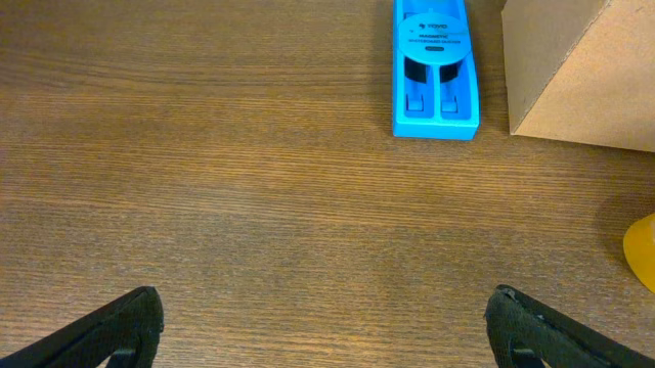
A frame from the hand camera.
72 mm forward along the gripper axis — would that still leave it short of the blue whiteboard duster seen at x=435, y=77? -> yes
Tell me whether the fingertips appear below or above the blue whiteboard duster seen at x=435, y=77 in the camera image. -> below
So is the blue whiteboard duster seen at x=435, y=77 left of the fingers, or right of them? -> right
